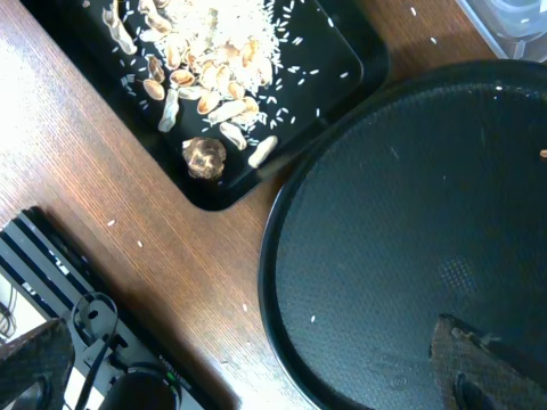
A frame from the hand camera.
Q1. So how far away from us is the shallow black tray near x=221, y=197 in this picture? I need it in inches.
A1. around 12.8 inches

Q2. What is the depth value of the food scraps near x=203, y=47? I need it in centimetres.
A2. around 30.1 centimetres

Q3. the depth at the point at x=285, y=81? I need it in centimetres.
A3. around 31.0 centimetres

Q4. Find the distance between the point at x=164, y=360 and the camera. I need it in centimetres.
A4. around 33.8 centimetres

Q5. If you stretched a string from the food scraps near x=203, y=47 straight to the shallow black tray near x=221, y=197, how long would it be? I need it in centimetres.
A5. around 12.6 centimetres

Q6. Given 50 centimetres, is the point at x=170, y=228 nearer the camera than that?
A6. yes

